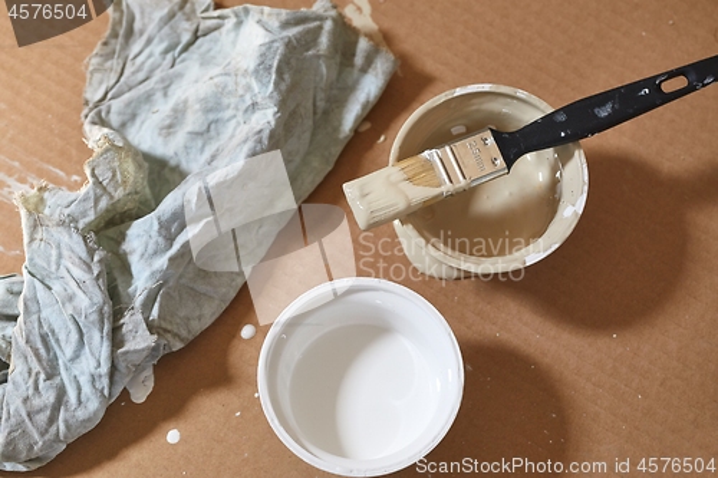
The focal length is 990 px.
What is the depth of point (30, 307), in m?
0.551
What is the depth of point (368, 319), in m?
0.555
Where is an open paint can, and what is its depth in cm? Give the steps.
Pixel: (361, 376)
Opposite edges: (257, 371), (463, 383)
Apparent size = sqrt((463 - 257)^2 + (383 - 371)^2) = 206 px
Actual size ≈ 11.3 cm
Distance = focal length * actual size / apparent size = 990 * 11.3 / 206 = 54.3 cm
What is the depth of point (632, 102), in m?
0.515
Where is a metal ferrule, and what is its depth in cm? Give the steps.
Pixel: (467, 161)
Opposite edges: (437, 170), (500, 154)
Apparent size = sqrt((500 - 437)^2 + (170 - 154)^2) = 65 px
Actual size ≈ 3.4 cm
Distance = focal length * actual size / apparent size = 990 * 3.4 / 65 = 51.8 cm
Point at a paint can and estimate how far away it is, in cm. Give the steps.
Pixel: (497, 203)
Opposite edges: (488, 85), (491, 274)
Apparent size = sqrt((491 - 488)^2 + (274 - 85)^2) = 189 px
Actual size ≈ 10.6 cm
Distance = focal length * actual size / apparent size = 990 * 10.6 / 189 = 55.5 cm
